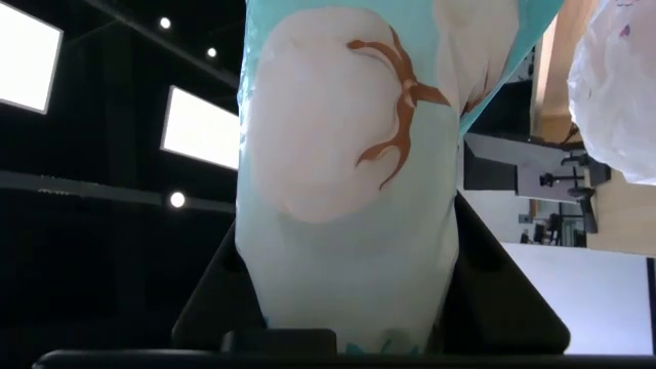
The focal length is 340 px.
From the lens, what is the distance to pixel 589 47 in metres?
0.439

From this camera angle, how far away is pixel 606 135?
1.262 ft

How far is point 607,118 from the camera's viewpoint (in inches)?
15.59

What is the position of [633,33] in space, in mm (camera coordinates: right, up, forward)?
(378, 187, 411)

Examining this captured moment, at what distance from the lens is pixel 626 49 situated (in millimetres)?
413

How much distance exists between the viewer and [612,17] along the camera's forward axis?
420mm

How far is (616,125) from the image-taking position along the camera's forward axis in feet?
1.275

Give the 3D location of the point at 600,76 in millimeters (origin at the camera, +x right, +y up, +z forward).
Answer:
(345, 137, 420)

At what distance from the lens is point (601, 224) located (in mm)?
1069

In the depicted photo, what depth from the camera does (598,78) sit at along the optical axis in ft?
1.381

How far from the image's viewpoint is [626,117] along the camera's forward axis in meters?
0.395
